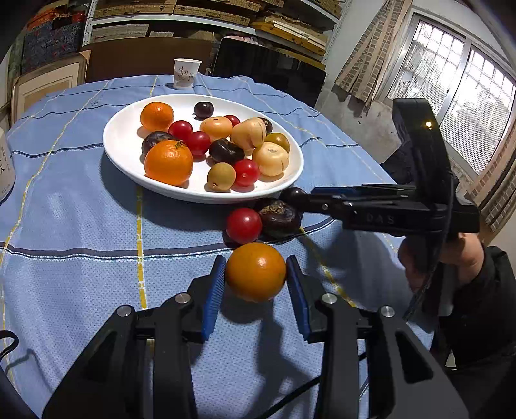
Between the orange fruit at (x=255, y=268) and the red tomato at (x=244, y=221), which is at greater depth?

I'd go with the red tomato.

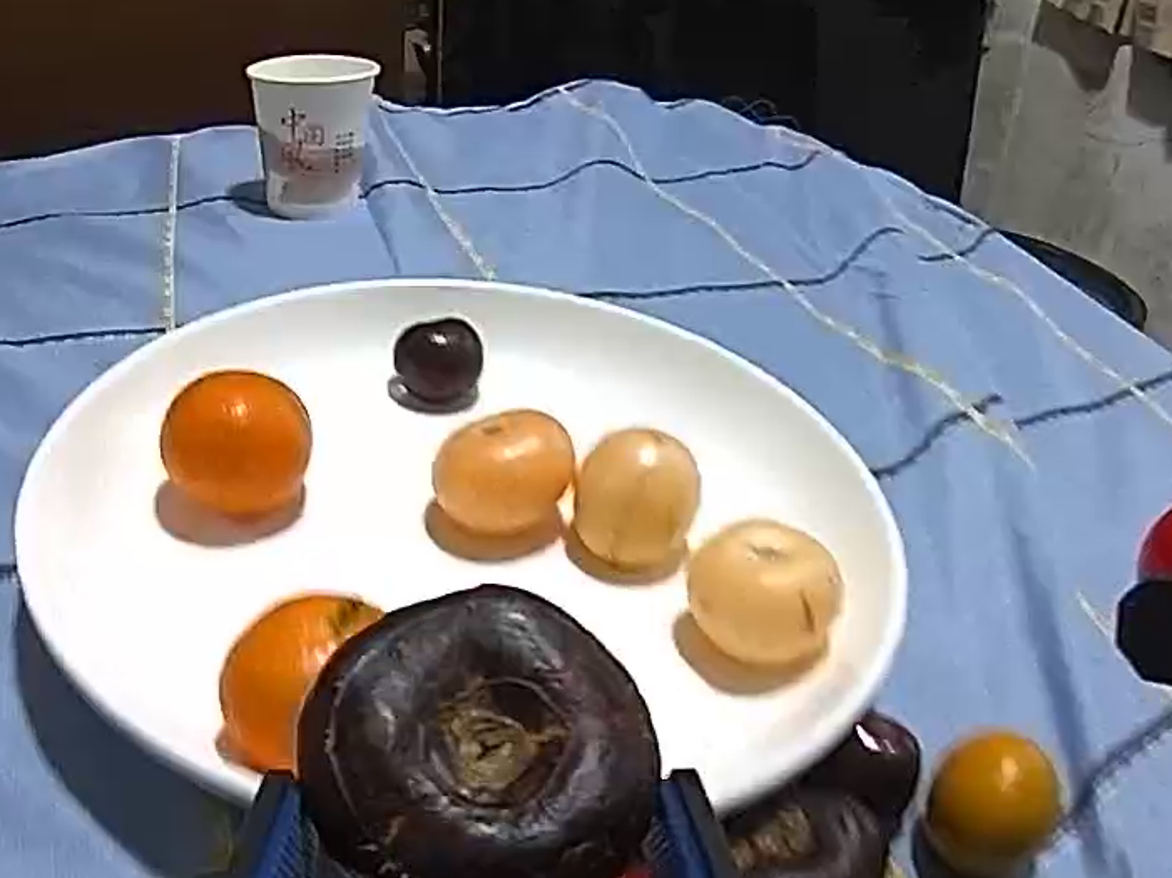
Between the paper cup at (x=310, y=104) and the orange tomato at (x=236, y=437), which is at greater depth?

I'd go with the paper cup.

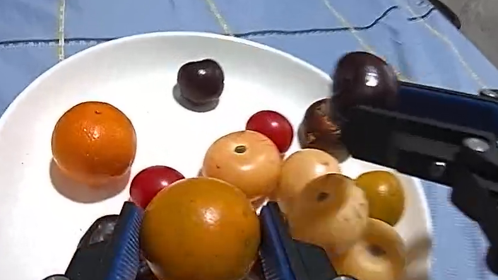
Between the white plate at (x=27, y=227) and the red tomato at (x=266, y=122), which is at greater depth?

I'd go with the red tomato.

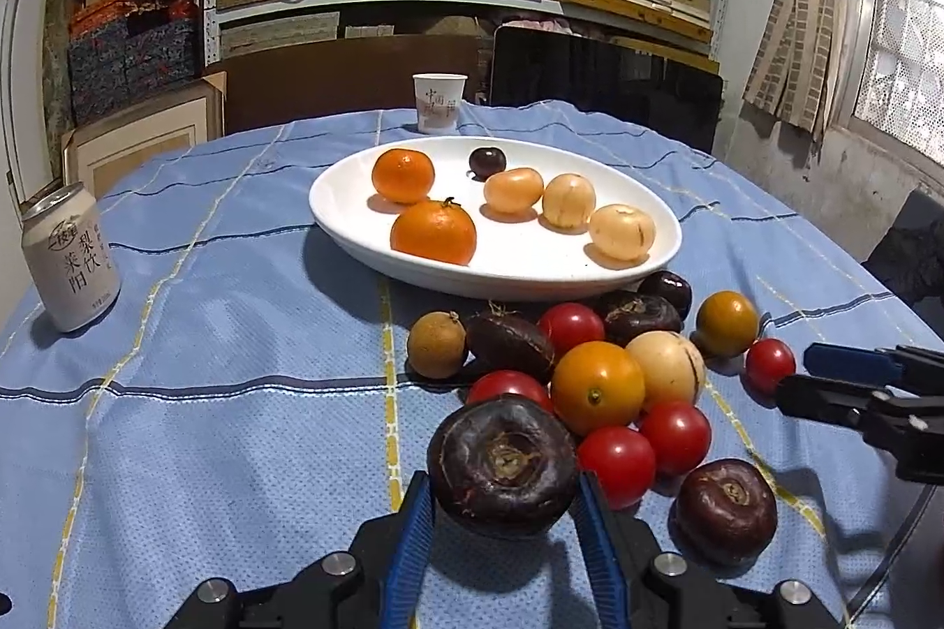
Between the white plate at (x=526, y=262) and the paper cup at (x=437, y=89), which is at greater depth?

I'd go with the paper cup.

